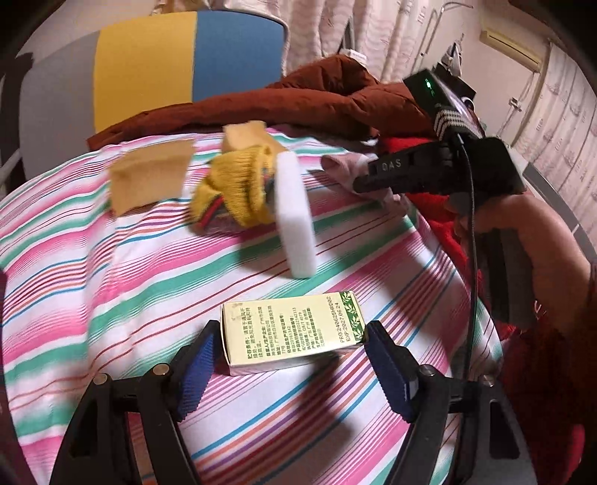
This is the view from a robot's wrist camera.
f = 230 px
The photo places the spot at (117, 211) at a depth of 15 centimetres.
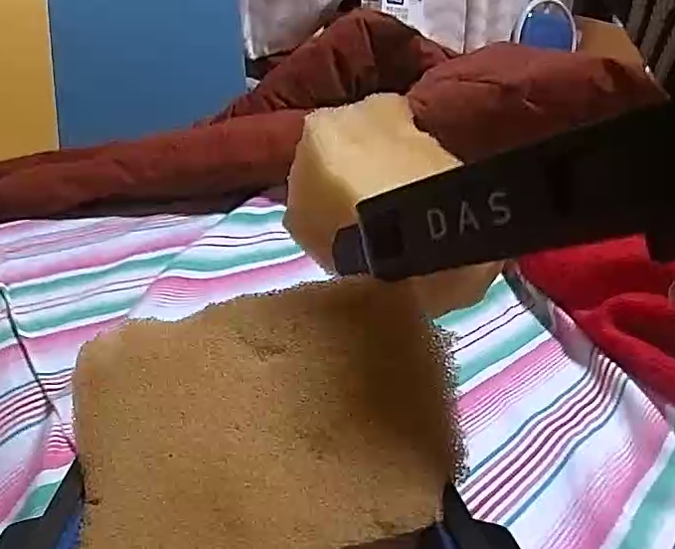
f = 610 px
The photo places the spot at (599, 318) at a depth of 36 centimetres.
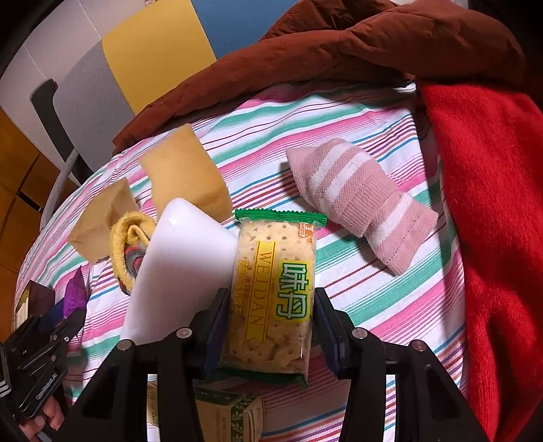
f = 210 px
The photo places the spot at (309, 302) at a depth of 11 centimetres.
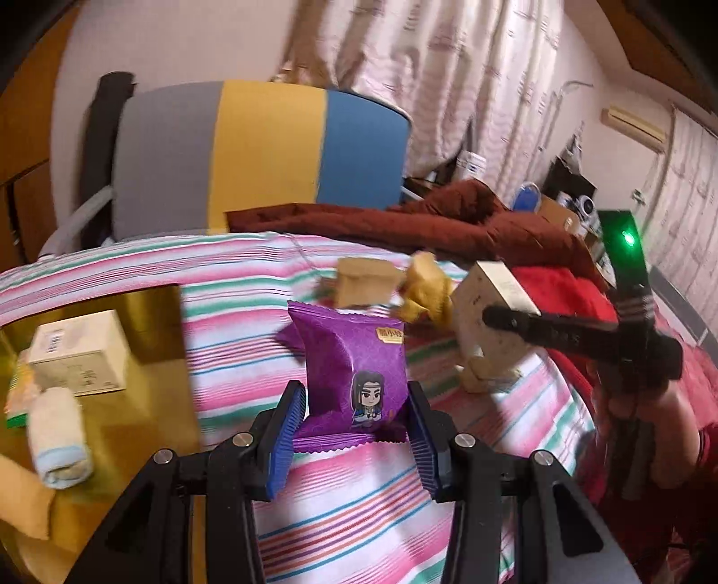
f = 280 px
The photo places the spot at (429, 378) at a depth of 27 centimetres.
